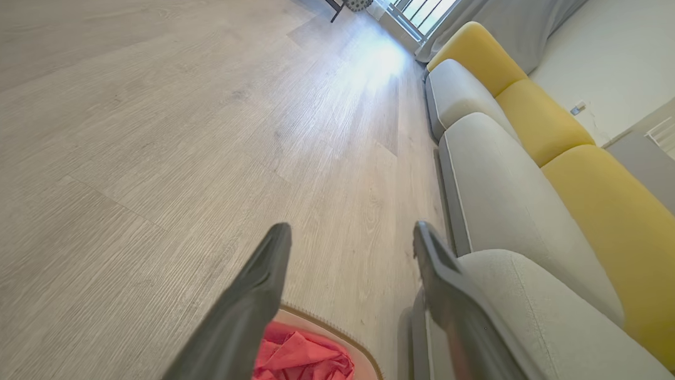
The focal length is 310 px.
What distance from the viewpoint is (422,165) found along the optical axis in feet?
5.075

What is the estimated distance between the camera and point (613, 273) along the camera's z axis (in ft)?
3.629

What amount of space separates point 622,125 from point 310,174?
2.153 meters

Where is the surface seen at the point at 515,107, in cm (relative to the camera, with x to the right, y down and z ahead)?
(141.6, -66.6, 233.7)

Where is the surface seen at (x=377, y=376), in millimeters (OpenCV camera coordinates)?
(62, 295, 470)

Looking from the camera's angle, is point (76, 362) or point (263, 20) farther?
point (263, 20)

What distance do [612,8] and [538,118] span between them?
171.5 centimetres

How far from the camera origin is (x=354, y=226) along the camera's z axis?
91.6 centimetres

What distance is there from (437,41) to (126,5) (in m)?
3.088

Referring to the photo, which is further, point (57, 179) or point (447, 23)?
point (447, 23)

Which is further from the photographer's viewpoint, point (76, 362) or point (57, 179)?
point (57, 179)

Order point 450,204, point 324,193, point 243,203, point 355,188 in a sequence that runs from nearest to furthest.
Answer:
point 243,203 < point 324,193 < point 355,188 < point 450,204

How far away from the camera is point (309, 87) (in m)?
1.307

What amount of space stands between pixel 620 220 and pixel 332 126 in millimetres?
1307

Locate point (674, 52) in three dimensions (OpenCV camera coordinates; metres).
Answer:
(2.243, -0.925, 1.773)

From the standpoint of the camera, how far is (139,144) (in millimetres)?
658

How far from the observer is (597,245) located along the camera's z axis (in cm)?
122.3

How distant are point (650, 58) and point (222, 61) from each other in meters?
2.775

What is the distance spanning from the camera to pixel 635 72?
1947 mm

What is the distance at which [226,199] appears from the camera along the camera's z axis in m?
0.703

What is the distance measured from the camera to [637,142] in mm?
1677

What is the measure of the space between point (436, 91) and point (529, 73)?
1599mm

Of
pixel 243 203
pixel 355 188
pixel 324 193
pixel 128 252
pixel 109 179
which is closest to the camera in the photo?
pixel 128 252
